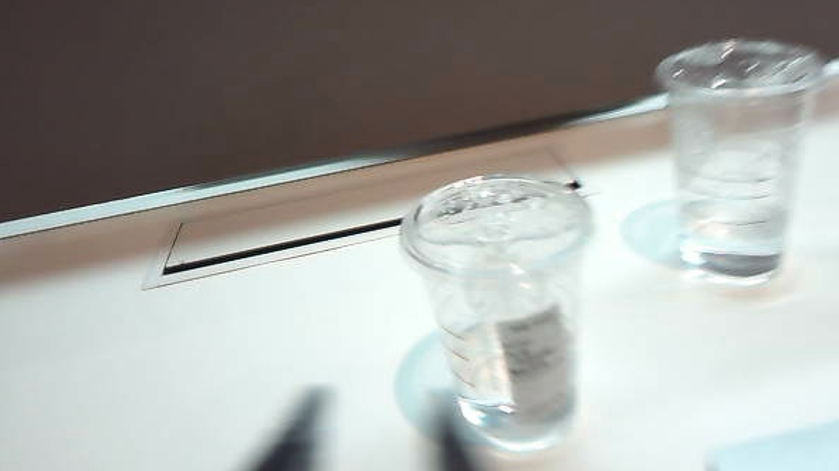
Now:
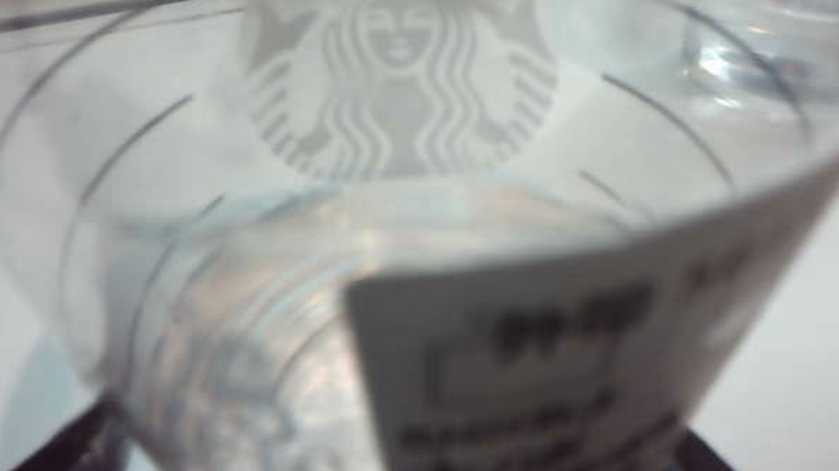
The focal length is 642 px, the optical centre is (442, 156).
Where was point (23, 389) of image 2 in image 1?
[418, 352]
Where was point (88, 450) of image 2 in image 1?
on the gripper
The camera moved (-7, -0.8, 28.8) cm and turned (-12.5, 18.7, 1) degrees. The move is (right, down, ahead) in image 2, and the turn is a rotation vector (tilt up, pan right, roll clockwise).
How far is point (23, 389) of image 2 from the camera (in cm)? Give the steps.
In image 1: (418, 352)
Lens distortion: small
With the camera's turn undone = (418, 352) rotated by (12.5, -18.7, -1) degrees = (205, 215)
Shift in x = 205 − 23 = 182 px
Pixels from centre = 205 − 442 = -237 px
Depth = (focal length × move right − pixels from centre × move ahead) / shift = (642 × (-7) − (-237) × 28.8) / 182 = (-4494 − (-6825.6)) / 182 = 2331.6 / 182 = 12.8 cm
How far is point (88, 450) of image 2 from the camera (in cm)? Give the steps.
In image 1: it moves with the camera, so can't triangulate
Depth ≈ 8.5 cm
